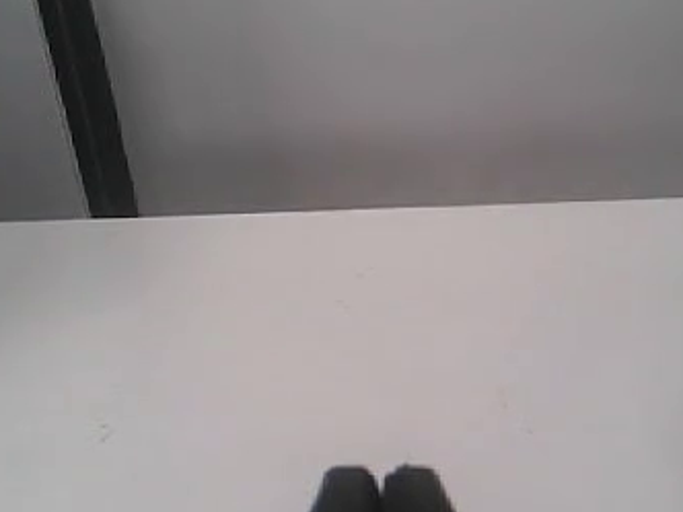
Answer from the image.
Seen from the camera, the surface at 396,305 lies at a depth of 626 mm.
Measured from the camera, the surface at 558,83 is 947 mm away.
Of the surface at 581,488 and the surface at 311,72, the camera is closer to the surface at 581,488.
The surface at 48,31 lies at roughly 941 mm from the camera.
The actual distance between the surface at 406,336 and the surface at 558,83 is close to 447 mm.
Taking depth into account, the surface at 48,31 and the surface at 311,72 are 243 mm apart.
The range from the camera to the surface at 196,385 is 565 mm.
